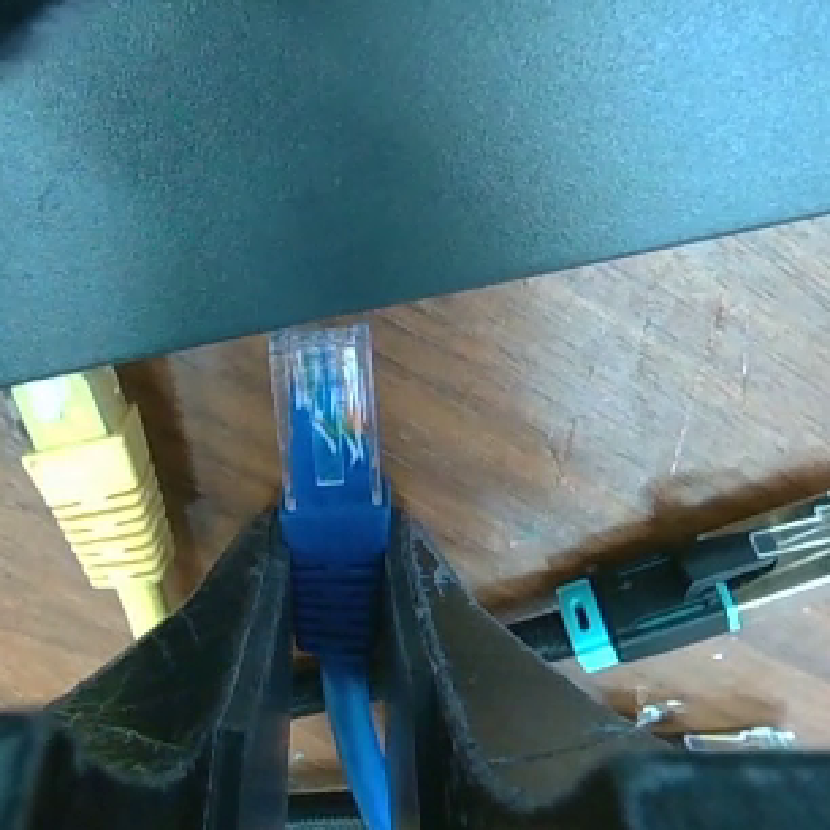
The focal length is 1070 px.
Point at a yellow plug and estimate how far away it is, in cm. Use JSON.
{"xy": [93, 476], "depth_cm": 13.0}
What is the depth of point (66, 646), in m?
0.16
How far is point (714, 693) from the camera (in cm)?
16.1
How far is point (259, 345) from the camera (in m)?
0.14
